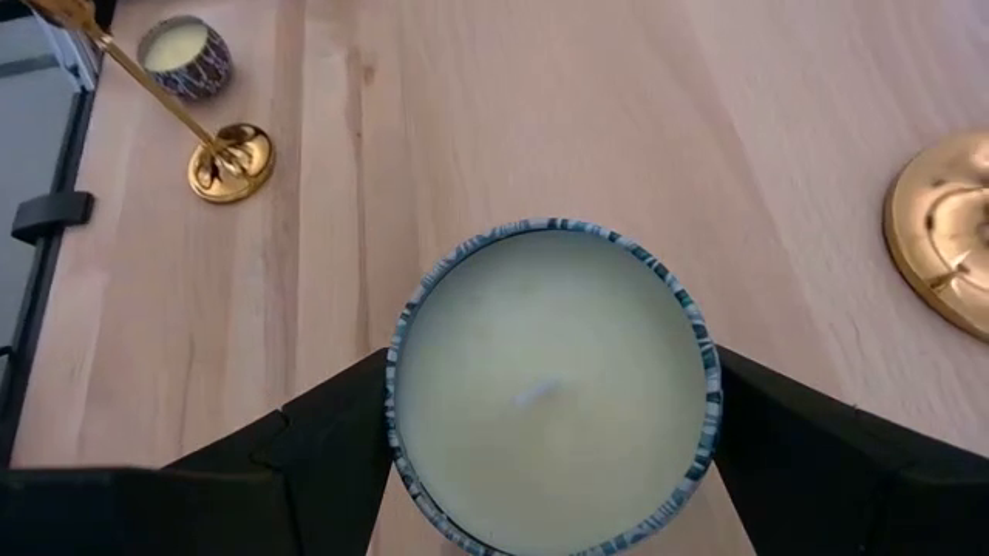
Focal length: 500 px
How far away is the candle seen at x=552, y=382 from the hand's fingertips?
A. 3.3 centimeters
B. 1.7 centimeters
B
